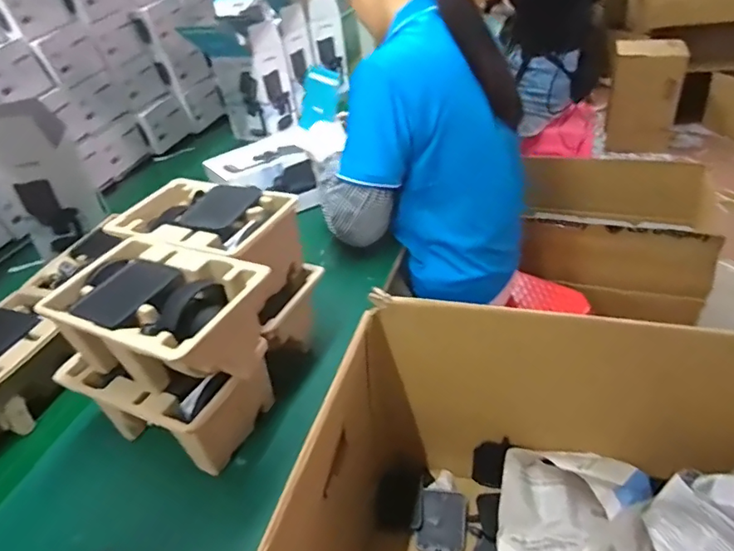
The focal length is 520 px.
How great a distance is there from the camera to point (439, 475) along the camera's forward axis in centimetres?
93.1

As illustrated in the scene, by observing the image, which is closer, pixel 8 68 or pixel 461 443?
pixel 461 443

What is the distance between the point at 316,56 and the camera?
1.582 meters

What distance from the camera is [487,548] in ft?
2.739

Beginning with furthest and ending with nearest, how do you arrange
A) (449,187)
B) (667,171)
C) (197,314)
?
(667,171) > (449,187) > (197,314)

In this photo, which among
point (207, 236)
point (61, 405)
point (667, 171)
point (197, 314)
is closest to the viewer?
point (197, 314)

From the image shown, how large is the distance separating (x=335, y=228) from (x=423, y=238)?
16.1cm

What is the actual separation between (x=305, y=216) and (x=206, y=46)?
0.608 metres

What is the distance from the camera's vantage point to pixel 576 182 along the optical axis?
156.6 centimetres

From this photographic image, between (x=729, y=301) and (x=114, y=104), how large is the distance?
7.285 feet

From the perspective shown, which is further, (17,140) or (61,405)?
(17,140)

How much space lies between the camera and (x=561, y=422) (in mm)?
867

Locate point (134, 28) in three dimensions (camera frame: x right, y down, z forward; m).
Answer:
(-0.612, -0.652, 1.380)

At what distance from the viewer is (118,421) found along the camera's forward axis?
64.3 cm

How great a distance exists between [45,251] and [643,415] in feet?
3.661

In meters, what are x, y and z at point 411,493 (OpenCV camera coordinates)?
(0.076, 0.374, 0.897)

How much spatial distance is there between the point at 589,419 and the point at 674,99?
221.5 cm

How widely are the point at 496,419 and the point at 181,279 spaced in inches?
23.19

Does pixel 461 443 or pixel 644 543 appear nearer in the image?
pixel 644 543

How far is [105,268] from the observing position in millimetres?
608

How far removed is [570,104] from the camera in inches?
66.86

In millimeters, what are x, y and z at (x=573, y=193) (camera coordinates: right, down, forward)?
(623, -247, 1580)

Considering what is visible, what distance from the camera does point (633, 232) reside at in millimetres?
1217
